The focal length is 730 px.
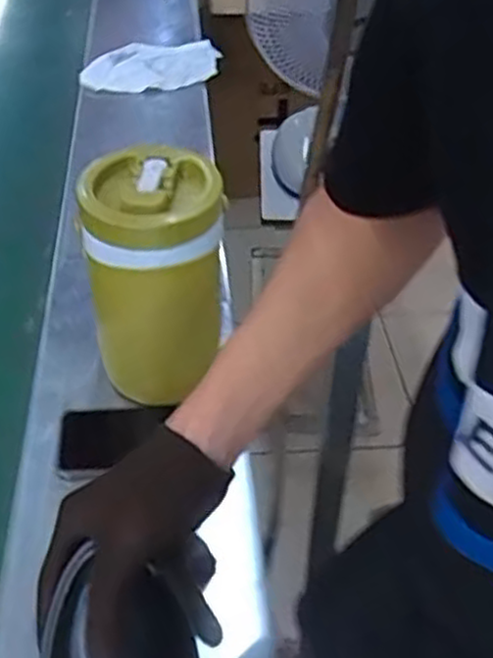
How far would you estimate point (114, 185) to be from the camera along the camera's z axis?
64.9 centimetres

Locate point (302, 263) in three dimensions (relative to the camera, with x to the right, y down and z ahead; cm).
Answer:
(3.3, -4.1, 45.1)

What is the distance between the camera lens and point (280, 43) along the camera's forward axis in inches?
42.39

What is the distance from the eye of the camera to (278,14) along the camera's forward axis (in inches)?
40.58

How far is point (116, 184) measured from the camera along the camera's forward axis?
651 millimetres

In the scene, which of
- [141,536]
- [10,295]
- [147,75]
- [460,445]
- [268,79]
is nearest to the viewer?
[460,445]

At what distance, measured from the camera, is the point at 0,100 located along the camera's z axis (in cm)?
134.5

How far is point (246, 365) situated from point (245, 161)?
170.9 centimetres

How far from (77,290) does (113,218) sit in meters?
0.344

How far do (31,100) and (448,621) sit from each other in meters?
1.257

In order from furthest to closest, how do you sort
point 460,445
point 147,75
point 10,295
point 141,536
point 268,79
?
point 268,79 → point 147,75 → point 10,295 → point 141,536 → point 460,445

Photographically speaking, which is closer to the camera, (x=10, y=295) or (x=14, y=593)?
(x=14, y=593)

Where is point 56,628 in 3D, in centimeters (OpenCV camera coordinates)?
(-11.0, 17.0, 42.2)

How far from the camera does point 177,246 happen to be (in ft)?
2.076

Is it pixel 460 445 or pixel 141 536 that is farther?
pixel 141 536

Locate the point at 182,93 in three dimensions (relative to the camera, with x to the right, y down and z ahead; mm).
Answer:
(-114, -419, 1256)

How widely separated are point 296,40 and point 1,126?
0.617 meters

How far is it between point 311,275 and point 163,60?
3.283 feet

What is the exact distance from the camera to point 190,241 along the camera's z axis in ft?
2.097

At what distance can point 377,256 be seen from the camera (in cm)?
44.6

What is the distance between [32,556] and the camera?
2.179ft

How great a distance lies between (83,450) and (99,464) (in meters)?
0.021

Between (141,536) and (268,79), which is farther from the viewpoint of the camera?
(268,79)
